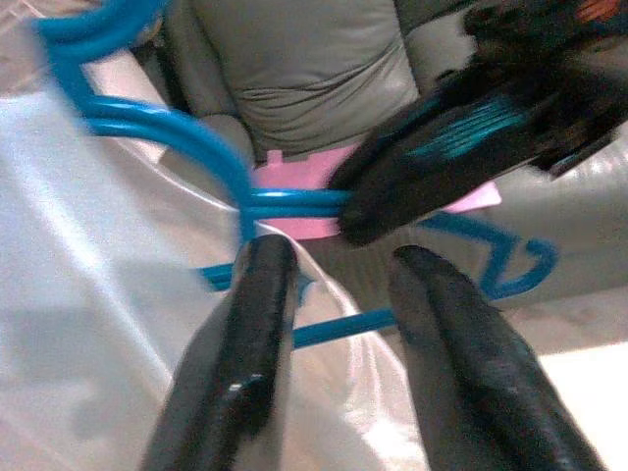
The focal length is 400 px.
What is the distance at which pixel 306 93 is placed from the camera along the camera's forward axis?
3.376ft

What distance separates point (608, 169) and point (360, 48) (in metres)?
0.624

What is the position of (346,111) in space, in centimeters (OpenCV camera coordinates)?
(7.8, -31.8, 102.9)

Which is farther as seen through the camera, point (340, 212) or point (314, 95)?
point (314, 95)

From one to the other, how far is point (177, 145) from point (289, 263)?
56 mm

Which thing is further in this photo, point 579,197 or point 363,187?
point 579,197

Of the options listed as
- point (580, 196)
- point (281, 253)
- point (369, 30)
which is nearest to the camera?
point (281, 253)

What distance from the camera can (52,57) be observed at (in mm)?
103

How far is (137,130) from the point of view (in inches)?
4.59

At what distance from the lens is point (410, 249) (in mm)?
105

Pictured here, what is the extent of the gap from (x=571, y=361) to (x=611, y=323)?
0.436ft

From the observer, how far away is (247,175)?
0.130 meters

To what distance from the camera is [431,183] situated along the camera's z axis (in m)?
0.122

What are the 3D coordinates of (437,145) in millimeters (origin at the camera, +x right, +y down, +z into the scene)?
(36, -27, 119)

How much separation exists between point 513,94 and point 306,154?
0.928 m

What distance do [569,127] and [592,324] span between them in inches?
37.06

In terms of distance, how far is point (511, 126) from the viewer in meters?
0.117

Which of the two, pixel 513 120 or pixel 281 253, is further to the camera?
pixel 513 120

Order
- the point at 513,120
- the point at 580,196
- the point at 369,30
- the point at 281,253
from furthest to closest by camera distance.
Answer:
the point at 369,30 > the point at 580,196 > the point at 513,120 > the point at 281,253

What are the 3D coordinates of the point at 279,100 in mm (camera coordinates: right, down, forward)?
(-97, -349, 1037)

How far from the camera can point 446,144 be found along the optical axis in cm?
11.9

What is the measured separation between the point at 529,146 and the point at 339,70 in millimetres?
974

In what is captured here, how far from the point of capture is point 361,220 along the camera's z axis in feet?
0.419
